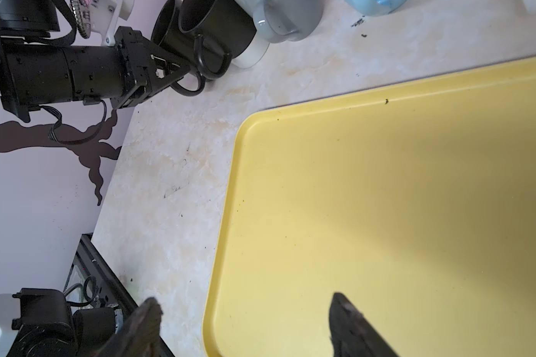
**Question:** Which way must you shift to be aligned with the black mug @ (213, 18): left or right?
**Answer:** From the hand's current position, the black mug @ (213, 18) is to the left.

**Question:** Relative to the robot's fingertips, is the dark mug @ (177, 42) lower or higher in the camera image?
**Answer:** In the camera image, the dark mug @ (177, 42) appears higher than the robot's fingertips.

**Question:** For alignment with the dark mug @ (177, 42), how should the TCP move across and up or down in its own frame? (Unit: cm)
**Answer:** Aligning the claw with the dark mug @ (177, 42) in the gripper's frame takes 9.4 cm left and 6.9 cm up.

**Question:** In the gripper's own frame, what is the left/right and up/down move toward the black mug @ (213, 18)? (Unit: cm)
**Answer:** To center the black mug @ (213, 18) on the tool axis, the gripper moves 3.8 cm left and 9.5 cm up.

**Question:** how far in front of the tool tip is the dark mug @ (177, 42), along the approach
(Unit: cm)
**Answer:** The forward offset of the dark mug @ (177, 42) from the gripper's fingertips along the gripper's pointing direction is 32.3 cm.

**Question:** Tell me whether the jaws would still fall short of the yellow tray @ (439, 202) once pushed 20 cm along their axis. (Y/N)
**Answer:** N

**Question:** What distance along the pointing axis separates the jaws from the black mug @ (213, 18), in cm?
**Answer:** To be level with the black mug @ (213, 18), the gripper must still advance 27.7 cm.

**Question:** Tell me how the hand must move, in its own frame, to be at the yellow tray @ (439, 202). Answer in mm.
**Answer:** The fingertips will meet the yellow tray @ (439, 202) after a gripper-frame move of 143 mm right, 21 mm down and 97 mm forward.

